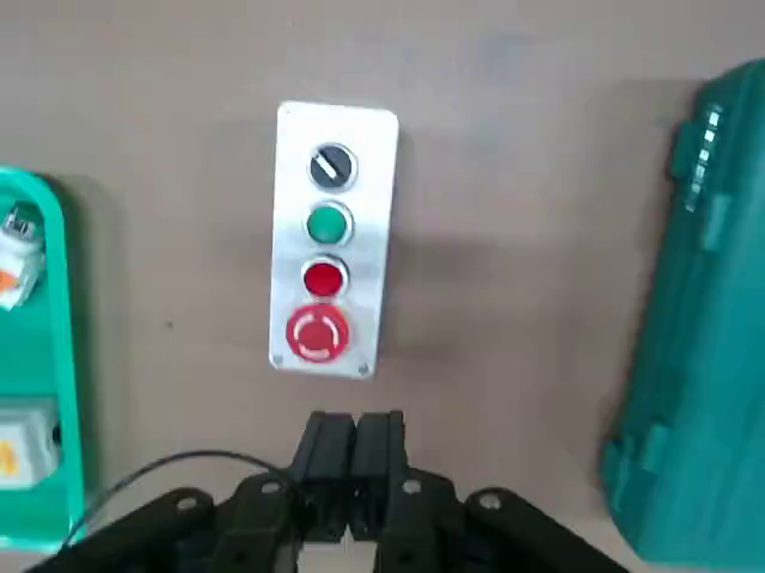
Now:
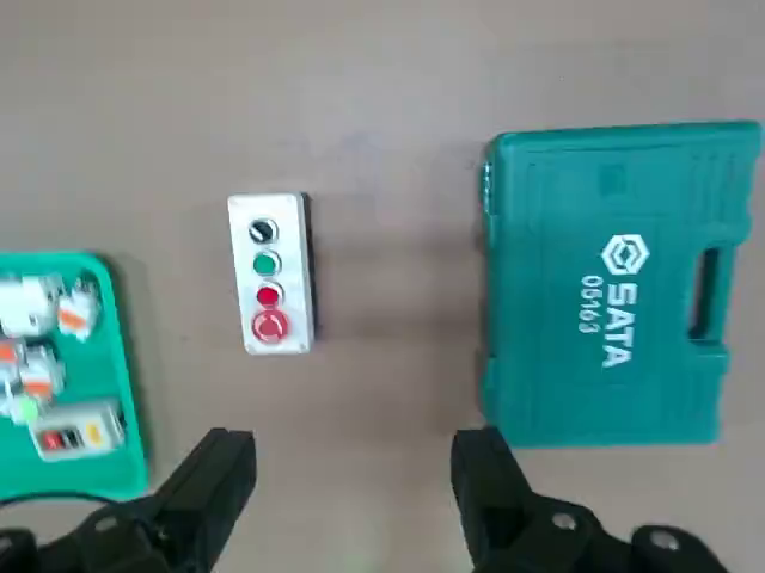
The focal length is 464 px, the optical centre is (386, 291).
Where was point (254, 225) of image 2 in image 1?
[321, 151]
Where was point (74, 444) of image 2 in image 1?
out of view
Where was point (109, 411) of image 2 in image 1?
[36, 422]
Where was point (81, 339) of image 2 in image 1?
[6, 305]
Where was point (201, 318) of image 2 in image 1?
[199, 299]
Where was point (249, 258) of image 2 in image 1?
[302, 209]
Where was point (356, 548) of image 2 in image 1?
out of view
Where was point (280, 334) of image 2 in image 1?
[333, 348]
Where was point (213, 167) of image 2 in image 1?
[254, 62]
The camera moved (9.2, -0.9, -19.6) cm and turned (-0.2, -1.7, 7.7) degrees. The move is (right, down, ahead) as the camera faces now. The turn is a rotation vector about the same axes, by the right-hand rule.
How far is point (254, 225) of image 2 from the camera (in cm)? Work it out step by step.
In image 1: (321, 151)
Lens distortion: small
With the camera's turn undone = (321, 151) rotated by (0.2, 1.7, -7.7) degrees = (317, 159)
Disparity in y = 159 - 225 = -66 px
Pixels from centre = 159 - 291 = -132 px
Depth = (focal length × move down - pixels from centre × move ahead) / disparity = (464 × (-0.9) - (-132) × (-19.6)) / (-66) = (-417.6 - 2587.2) / (-66) = -3004.8 / (-66) = 45.5 cm
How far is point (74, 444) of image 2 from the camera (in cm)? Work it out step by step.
In image 1: out of view, so can't triangulate
Depth by eye ≈ 56.1 cm
